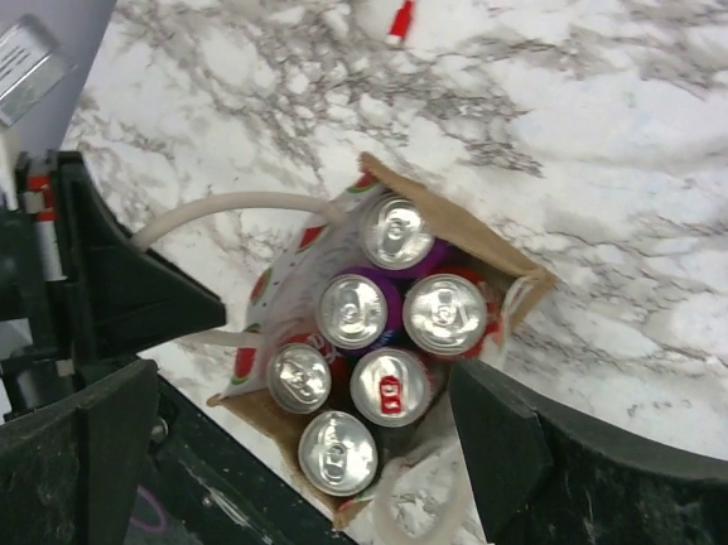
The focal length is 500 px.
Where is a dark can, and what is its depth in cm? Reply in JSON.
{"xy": [398, 242], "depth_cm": 34.4}
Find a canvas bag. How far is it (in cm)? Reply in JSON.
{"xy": [287, 293], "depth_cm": 38.0}
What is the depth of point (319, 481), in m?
0.33
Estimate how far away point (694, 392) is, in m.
0.37
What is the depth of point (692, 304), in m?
0.37
